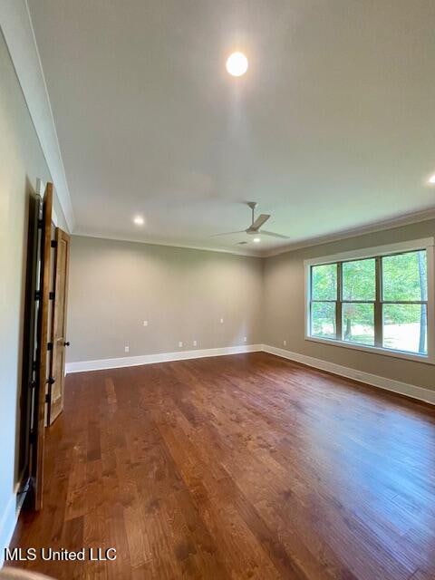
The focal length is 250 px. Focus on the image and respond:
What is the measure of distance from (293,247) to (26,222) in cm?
555

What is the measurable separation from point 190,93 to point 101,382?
4334mm

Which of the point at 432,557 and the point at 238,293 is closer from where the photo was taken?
the point at 432,557

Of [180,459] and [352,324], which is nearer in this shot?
[180,459]

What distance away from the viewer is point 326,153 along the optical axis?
2.32 meters

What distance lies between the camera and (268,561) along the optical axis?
4.57ft

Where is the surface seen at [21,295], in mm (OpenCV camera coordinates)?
(-1352, 41, 1695)

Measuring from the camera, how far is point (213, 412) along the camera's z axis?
323cm

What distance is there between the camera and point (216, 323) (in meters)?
6.50

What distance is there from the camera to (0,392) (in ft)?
4.37

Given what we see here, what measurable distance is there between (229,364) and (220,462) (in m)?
3.36

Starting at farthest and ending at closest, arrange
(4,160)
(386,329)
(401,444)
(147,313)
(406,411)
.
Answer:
(147,313) → (386,329) → (406,411) → (401,444) → (4,160)

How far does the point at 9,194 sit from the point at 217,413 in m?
3.05

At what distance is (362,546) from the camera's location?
1.49m

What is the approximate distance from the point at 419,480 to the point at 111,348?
5.06 meters

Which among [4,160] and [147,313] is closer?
[4,160]

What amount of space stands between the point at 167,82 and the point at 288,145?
115 cm

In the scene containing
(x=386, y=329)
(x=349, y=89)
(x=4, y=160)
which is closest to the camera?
(x=4, y=160)

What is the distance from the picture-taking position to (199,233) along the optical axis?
17.3ft

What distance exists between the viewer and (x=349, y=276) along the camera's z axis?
199 inches

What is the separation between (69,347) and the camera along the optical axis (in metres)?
4.88

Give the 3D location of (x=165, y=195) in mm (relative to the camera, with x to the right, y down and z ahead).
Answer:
(-703, -1277, 3316)

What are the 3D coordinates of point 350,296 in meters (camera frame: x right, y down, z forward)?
(2.69, 0.14, 4.99)
